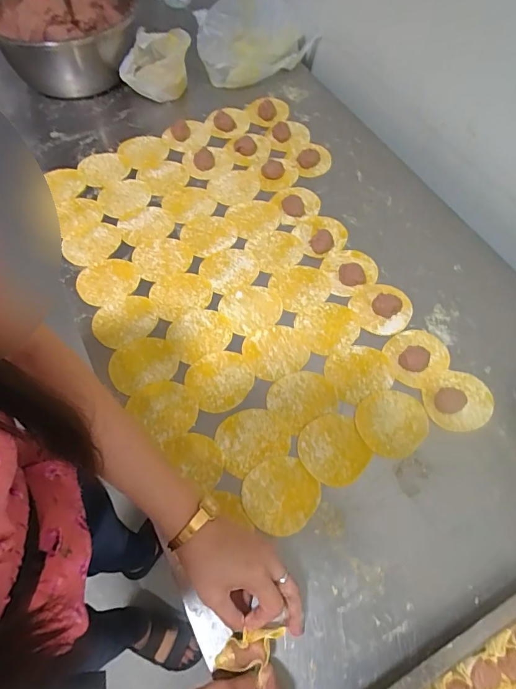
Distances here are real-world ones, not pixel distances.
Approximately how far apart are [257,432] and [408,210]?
0.440 m

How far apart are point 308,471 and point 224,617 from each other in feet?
0.561

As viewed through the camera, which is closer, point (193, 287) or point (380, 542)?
point (380, 542)

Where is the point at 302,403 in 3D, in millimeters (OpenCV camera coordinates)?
(55, 73, 525)

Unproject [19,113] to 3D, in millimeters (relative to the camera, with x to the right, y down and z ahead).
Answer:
(-456, -440, 806)

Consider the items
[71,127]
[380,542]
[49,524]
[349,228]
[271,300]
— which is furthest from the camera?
[71,127]

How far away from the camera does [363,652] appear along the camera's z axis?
1.328ft

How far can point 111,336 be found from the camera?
56.2cm

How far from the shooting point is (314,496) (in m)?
0.473

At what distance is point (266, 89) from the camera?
83.5cm

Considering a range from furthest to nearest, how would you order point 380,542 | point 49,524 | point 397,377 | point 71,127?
1. point 71,127
2. point 397,377
3. point 380,542
4. point 49,524

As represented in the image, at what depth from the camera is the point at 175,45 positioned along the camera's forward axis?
75.7cm

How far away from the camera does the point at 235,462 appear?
0.491 metres

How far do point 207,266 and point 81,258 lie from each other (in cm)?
18.6

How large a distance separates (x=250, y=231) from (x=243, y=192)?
3.34 inches

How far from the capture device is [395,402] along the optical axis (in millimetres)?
526

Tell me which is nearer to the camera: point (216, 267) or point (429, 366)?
point (429, 366)

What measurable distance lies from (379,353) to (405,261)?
17.7cm

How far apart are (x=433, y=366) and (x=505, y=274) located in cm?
21.1

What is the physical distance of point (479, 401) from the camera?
0.523 m

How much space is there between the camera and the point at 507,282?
0.623 metres

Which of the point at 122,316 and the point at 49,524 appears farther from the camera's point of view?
the point at 122,316

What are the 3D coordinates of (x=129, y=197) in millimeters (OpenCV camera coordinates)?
(-211, -241, 692)
